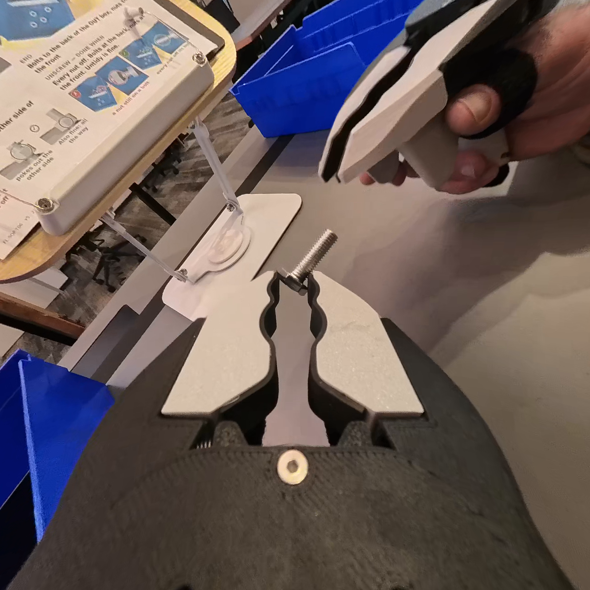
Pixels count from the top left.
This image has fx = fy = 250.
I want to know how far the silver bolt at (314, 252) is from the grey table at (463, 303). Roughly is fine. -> approx. 130 millimetres
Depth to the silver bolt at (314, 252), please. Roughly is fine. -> approx. 132 millimetres
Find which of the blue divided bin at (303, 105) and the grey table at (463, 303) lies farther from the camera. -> the blue divided bin
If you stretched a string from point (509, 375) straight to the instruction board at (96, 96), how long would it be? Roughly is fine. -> approx. 392 millimetres
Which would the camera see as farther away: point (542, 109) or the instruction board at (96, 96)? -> the instruction board at (96, 96)
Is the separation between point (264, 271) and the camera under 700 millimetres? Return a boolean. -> true
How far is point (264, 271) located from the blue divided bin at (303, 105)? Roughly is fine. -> approx. 297 millimetres
